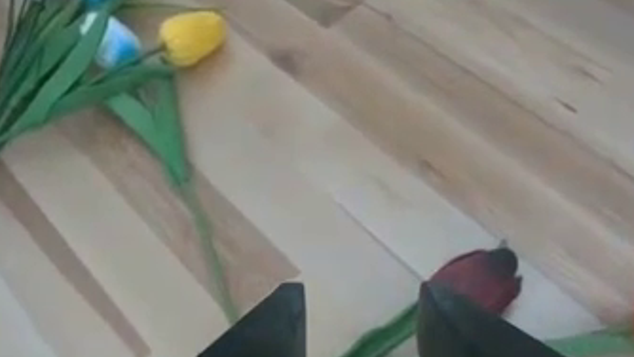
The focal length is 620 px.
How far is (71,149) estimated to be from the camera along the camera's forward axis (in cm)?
41.3

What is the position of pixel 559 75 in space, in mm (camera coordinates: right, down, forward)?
(148, -63, 382)

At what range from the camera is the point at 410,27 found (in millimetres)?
418

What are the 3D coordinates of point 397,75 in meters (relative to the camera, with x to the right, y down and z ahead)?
(0.052, -0.066, 0.401)

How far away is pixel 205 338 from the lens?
336mm

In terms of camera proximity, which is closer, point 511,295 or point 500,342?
point 500,342

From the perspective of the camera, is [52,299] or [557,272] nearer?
[557,272]

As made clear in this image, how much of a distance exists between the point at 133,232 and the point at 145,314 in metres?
0.054

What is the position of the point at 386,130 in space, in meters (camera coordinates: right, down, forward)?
(0.042, -0.029, 0.382)

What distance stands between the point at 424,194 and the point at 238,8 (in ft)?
0.660

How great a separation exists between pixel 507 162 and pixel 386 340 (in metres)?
0.126

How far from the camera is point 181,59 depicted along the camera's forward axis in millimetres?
413

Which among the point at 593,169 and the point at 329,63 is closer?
the point at 593,169

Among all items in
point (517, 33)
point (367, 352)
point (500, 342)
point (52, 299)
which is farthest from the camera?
point (517, 33)

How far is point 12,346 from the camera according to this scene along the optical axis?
35.1 cm

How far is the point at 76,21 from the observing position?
42.4cm

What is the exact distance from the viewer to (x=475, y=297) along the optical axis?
31.4 cm

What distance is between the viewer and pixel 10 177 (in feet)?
1.342

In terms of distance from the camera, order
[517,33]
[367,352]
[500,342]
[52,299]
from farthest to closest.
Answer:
[517,33] → [52,299] → [367,352] → [500,342]

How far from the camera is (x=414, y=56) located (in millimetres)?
405

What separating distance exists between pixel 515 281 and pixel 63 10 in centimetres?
34.6

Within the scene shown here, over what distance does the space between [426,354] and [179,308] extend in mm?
271

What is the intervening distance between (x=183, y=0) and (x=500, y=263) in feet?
0.979
